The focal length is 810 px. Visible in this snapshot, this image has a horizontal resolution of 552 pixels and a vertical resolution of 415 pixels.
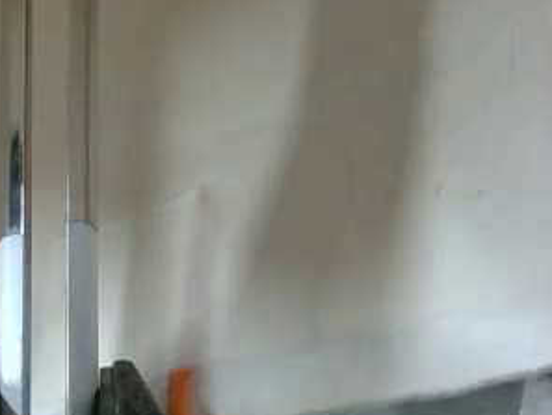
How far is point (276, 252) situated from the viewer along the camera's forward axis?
238 mm

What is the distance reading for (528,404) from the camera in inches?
7.25

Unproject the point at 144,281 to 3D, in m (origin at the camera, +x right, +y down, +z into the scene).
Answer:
(-0.047, 0.026, 0.281)

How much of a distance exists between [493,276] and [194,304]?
103 millimetres

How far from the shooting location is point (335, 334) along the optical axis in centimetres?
22.1

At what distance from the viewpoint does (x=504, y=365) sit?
0.189 metres

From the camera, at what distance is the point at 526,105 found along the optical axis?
19.0 cm

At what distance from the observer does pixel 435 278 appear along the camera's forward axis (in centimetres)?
20.2

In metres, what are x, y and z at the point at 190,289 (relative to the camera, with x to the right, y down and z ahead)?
(-0.028, 0.027, 0.264)

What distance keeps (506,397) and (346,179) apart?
0.068 meters

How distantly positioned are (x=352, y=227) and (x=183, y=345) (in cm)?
7.8

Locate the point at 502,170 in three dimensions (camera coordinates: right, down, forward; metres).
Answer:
(0.048, -0.008, 0.193)

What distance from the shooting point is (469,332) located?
19.5cm

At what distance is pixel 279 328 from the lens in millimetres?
235

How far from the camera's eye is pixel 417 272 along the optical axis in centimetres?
20.5
